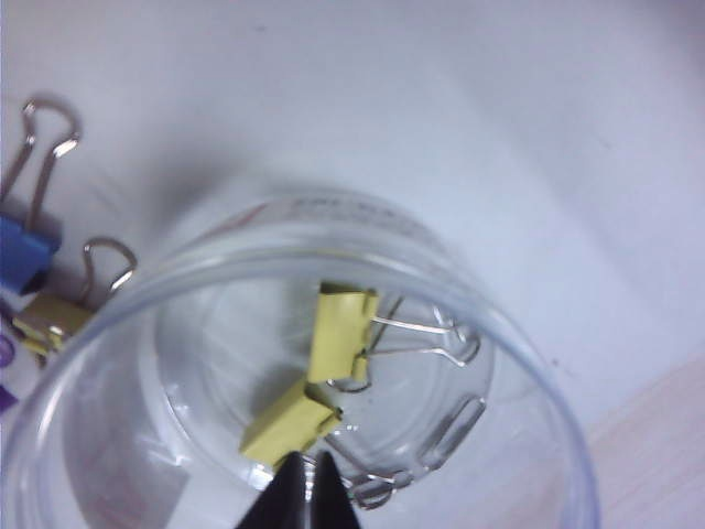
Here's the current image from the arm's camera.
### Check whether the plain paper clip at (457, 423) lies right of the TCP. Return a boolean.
true

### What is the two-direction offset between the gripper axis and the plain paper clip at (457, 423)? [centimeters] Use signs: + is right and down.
[3.7, 3.4]

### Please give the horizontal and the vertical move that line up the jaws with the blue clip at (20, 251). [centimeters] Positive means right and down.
[-7.7, -2.1]

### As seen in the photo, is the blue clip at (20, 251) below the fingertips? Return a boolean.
false

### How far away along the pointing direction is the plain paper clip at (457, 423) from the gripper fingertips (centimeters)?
4.3

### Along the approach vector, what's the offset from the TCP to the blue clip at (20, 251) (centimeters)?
4.7

